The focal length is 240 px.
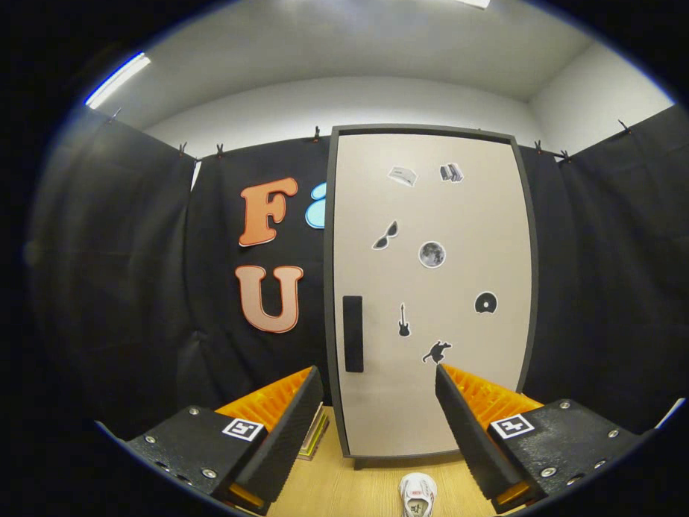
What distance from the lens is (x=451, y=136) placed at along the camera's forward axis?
39.7 cm

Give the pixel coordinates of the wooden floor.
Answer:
[338,497]

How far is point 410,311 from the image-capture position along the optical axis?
0.407 meters

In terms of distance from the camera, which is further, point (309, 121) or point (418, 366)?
point (309, 121)

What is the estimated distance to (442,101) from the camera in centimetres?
112.5

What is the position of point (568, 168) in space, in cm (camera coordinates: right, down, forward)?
(102.7, -51.4, 70.4)

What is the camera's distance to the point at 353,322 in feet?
1.338

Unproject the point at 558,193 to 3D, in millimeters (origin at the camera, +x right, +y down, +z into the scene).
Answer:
(972, -369, 772)

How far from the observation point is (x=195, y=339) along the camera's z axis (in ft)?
3.172

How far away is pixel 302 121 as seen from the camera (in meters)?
1.176

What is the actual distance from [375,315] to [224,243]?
91.7cm

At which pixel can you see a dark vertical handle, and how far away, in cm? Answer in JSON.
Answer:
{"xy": [353, 333], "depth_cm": 40.6}

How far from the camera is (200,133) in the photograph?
3.969 ft

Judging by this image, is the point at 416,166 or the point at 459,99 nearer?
the point at 416,166

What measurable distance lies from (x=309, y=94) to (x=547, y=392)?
232.0 centimetres

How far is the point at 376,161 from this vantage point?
1.418 ft

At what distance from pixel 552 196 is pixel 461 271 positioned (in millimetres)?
934

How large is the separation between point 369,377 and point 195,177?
53.83 inches

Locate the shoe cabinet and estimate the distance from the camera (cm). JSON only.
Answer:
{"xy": [429, 288], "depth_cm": 40.3}
